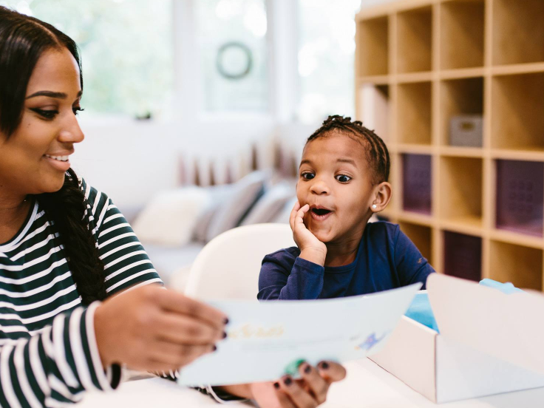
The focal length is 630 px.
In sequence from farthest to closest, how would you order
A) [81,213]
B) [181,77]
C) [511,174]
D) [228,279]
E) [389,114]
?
[181,77] > [389,114] > [511,174] > [228,279] > [81,213]

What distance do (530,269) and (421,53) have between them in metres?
1.11

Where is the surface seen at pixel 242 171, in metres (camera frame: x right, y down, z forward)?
(-0.23, -0.25, 4.81)

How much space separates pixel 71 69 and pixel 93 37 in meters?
3.64

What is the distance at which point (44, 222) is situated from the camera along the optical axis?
1.09 metres

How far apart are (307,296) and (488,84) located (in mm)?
1657

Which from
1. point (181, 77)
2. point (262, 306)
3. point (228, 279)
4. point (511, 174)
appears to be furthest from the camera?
point (181, 77)

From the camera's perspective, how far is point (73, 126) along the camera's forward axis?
0.97 m

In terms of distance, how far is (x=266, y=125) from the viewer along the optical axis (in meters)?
4.83

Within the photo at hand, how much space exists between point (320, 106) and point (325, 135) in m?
3.12

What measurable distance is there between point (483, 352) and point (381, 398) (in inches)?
6.4

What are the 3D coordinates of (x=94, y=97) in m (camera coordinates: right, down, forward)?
(-1.27, -0.76, 4.43)

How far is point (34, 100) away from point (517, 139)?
6.79 ft

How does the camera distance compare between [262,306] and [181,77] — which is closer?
[262,306]

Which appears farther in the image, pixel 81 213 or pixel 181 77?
pixel 181 77

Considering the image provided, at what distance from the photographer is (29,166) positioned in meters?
0.95

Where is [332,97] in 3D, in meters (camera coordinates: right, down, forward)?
(0.41, -0.72, 4.28)

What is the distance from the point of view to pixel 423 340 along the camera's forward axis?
2.97 feet

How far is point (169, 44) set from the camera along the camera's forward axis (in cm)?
462

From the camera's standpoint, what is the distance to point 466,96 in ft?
9.20

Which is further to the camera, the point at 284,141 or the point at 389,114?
the point at 284,141

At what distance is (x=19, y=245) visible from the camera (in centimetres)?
103

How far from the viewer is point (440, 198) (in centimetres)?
275
